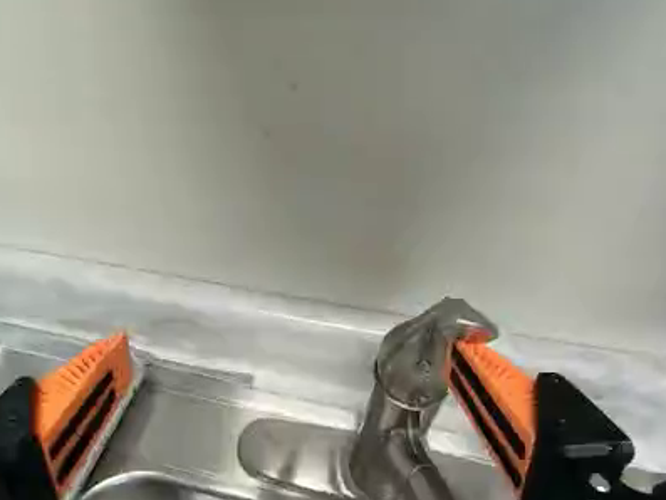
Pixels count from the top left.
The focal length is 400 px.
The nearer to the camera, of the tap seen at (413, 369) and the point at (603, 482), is the point at (603, 482).
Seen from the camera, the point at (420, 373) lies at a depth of 24.7 centimetres.
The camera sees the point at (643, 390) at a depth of 36.7 centimetres.
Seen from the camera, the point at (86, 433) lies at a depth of 13.4 centimetres.
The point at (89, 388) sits 13.4 centimetres from the camera.
